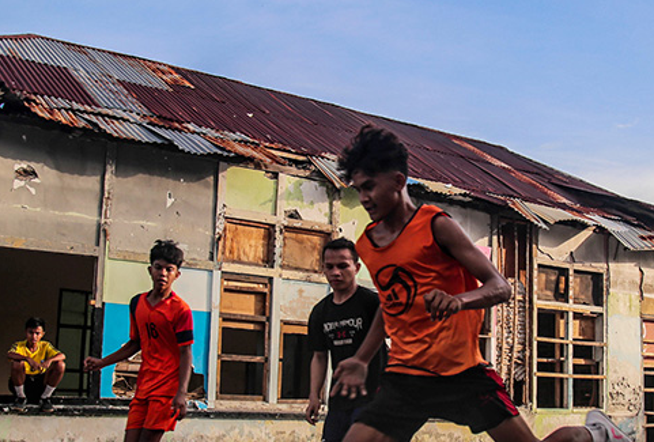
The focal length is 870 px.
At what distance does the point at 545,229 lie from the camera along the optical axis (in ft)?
50.6

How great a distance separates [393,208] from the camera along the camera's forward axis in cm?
391

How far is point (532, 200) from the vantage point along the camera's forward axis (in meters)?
15.5

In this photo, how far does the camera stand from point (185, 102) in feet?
46.7

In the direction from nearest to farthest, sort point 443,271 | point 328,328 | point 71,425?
point 443,271, point 328,328, point 71,425

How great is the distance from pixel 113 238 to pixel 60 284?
23.0 ft

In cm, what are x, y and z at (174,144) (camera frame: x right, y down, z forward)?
(-192, -96, 1145)

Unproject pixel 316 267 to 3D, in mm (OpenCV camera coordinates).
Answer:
(-149, 686, 12899)

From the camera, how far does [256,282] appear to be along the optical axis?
12.3 m

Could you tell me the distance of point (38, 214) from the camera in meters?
11.1

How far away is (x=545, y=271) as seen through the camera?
607 inches

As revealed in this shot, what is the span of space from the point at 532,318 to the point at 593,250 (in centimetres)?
216

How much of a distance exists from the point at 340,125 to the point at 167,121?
15.3 ft

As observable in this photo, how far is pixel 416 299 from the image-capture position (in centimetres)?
382

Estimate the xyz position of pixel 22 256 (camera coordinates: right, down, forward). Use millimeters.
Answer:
(-5777, 698, 17265)

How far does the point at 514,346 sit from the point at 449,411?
447 inches

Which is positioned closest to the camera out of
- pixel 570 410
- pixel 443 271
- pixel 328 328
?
pixel 443 271

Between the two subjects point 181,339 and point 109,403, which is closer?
point 181,339

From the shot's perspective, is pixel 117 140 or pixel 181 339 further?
pixel 117 140

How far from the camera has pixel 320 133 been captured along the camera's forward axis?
49.7ft

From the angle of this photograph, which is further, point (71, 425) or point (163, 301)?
point (71, 425)

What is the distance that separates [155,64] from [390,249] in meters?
13.3

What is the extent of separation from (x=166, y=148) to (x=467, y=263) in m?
8.43
